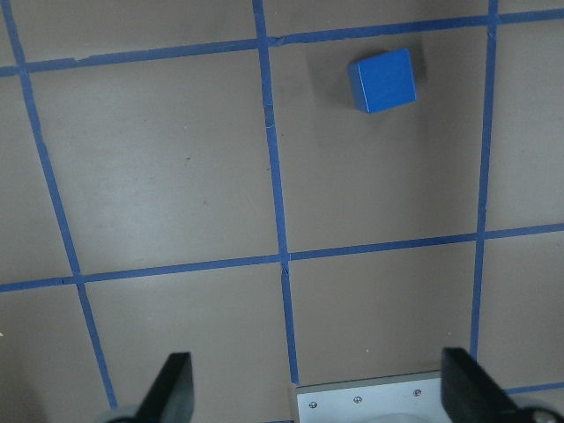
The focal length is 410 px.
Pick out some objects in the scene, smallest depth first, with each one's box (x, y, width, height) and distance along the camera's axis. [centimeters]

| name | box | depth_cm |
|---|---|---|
| blue cube | [348, 48, 69, 65] | 38.7 |
| white metal plate | [297, 372, 153, 51] | 55.4 |

